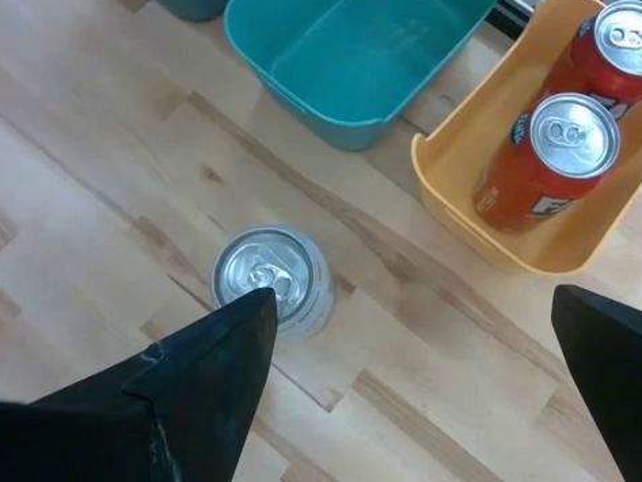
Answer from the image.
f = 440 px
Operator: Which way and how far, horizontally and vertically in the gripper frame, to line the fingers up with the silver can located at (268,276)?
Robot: left by 7.2 centimetres, down by 4.7 centimetres
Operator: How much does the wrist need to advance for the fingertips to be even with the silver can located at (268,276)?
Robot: 11.7 centimetres
